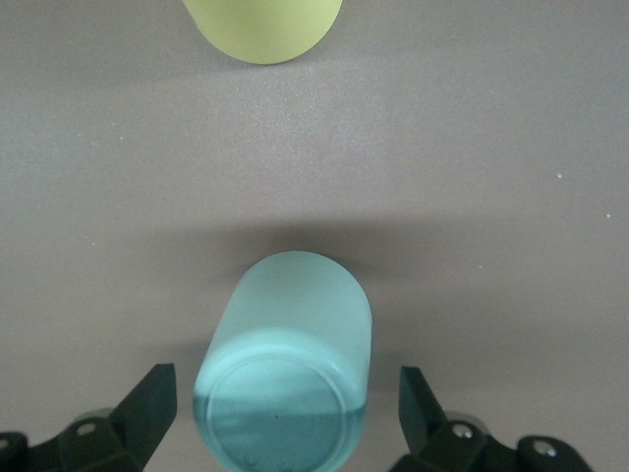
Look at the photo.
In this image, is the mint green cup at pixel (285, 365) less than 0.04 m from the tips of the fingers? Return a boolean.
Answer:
False
